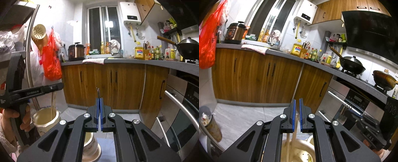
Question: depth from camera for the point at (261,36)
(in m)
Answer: ~1.043 metres

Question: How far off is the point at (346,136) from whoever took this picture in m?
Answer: ~0.047 metres

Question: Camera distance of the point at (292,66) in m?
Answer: ~0.952 metres

